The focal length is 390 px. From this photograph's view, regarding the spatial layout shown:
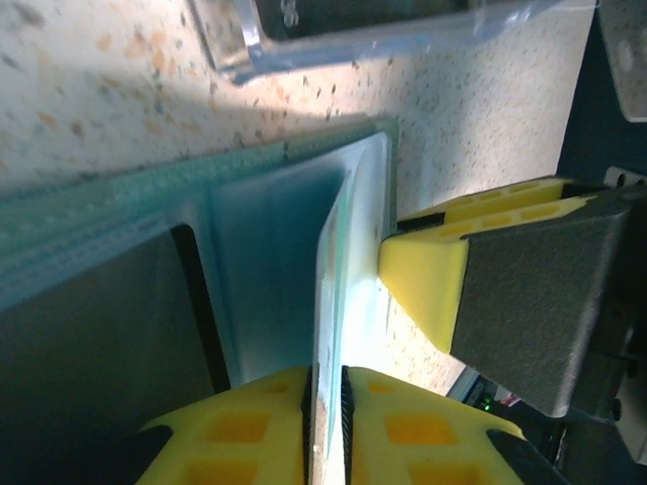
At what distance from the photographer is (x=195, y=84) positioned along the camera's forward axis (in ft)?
0.25

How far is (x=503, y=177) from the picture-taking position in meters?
0.29

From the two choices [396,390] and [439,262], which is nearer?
[396,390]

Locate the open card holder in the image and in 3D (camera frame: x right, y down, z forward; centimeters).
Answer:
(91, 212), at (-3.8, -0.5, 6.4)

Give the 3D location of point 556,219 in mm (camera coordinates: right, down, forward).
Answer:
(59, -6, 98)

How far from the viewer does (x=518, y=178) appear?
0.33 m

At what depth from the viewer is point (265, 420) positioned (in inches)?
2.57

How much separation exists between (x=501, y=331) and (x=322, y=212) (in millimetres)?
60

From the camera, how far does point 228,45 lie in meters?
0.08

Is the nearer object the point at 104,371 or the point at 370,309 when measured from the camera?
the point at 104,371

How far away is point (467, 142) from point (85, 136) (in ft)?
0.61

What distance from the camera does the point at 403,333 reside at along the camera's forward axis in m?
0.20

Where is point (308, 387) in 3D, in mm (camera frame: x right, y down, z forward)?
(-3, 30, 81)

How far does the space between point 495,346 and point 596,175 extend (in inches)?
21.63

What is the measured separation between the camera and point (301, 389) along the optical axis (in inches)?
3.01

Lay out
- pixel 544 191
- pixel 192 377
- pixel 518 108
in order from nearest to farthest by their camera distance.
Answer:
pixel 192 377 → pixel 544 191 → pixel 518 108

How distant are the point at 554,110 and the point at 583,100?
18.6 centimetres

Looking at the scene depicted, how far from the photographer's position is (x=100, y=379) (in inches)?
2.79
